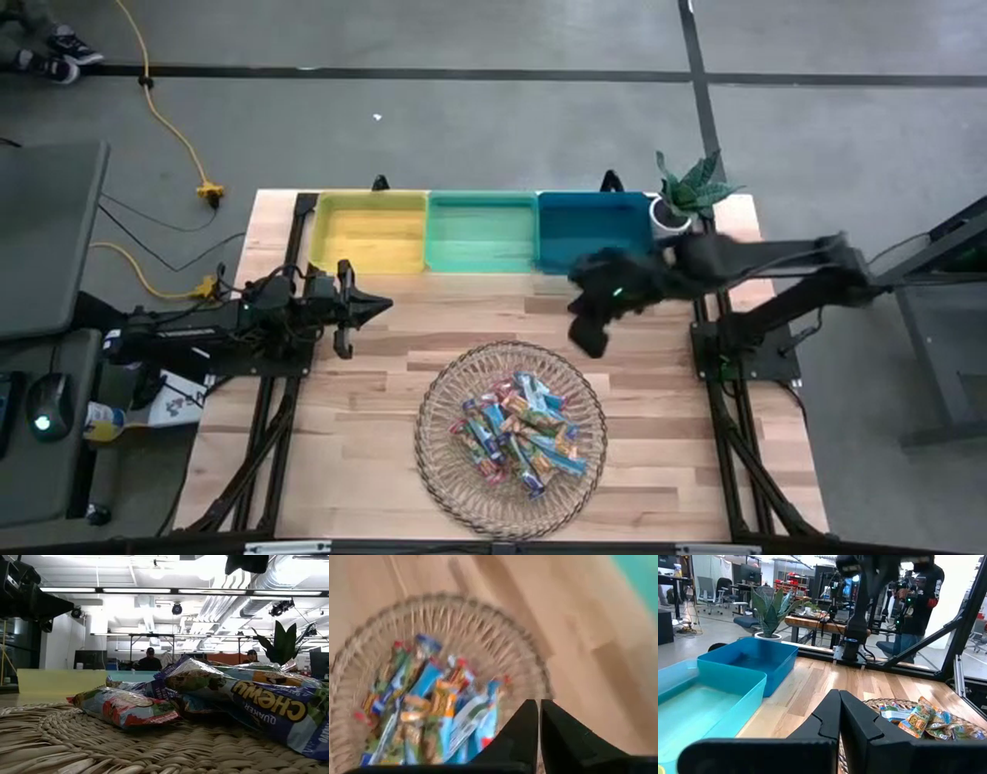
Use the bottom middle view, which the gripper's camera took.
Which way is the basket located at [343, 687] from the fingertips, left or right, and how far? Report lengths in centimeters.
28 cm left

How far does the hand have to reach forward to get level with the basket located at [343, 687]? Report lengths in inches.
About 11 in

